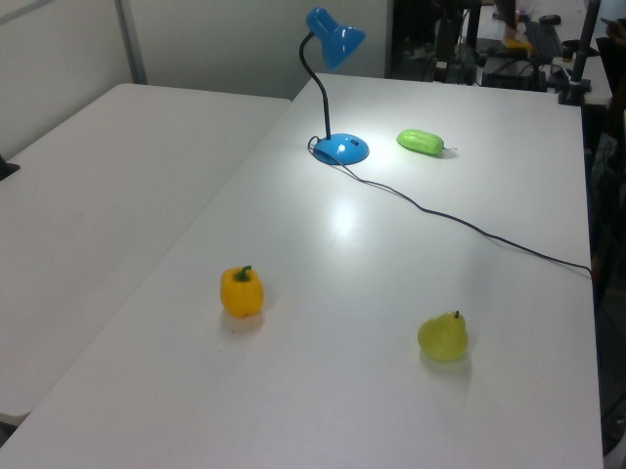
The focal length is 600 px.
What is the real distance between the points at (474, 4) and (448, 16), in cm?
4.6
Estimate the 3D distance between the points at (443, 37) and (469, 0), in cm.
7.1
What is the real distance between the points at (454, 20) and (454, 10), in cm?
1.5
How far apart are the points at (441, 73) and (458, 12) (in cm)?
9.8
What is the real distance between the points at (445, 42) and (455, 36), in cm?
4.0
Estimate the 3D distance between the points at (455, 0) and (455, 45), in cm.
7.0
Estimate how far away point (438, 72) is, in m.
0.998
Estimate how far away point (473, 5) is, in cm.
95.9
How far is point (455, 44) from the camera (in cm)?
97.9
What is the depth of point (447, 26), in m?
0.943
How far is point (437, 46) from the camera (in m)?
0.959
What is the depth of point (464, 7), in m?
0.953
